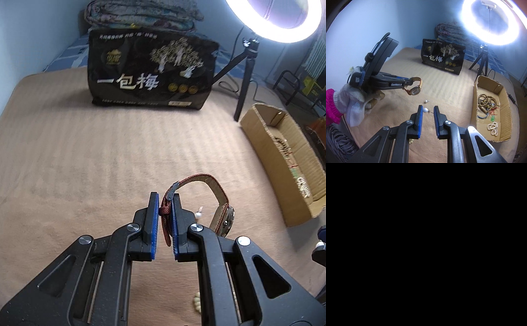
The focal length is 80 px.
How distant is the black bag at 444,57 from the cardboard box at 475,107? 28.1 centimeters
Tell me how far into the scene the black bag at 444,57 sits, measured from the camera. 36.9 centimeters
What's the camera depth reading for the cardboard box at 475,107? 20.0 centimeters
